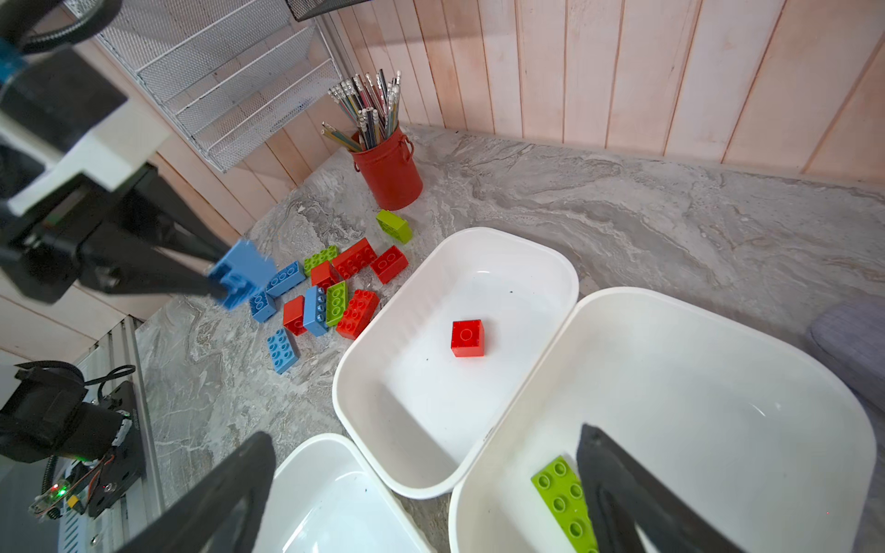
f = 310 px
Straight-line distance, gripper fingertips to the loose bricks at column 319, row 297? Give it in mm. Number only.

389

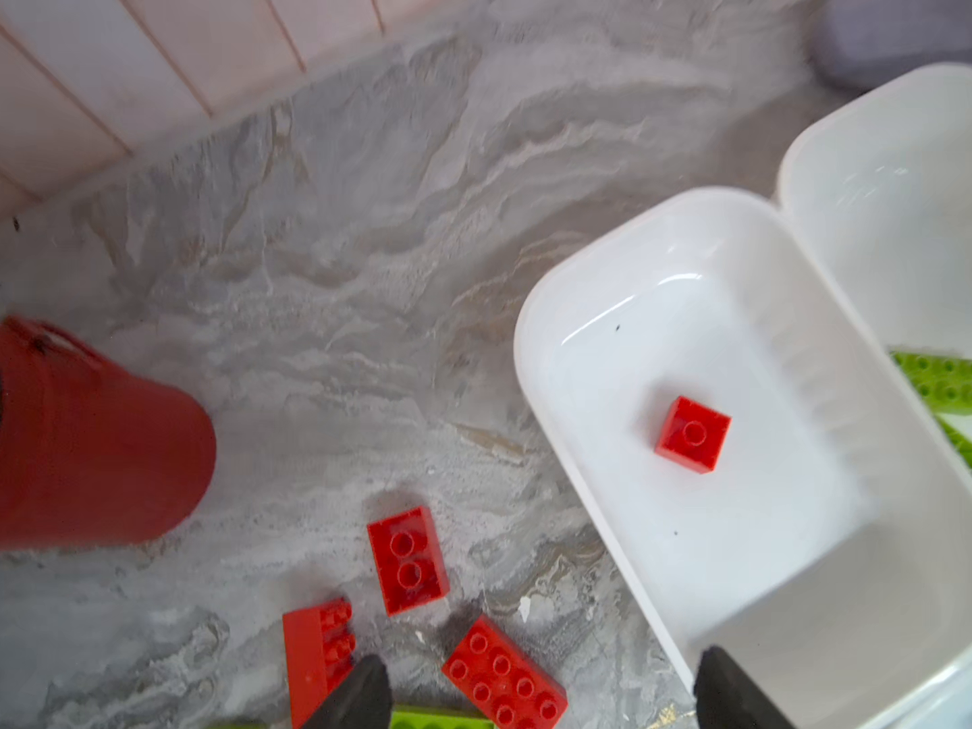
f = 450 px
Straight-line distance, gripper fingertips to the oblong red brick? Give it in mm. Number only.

168

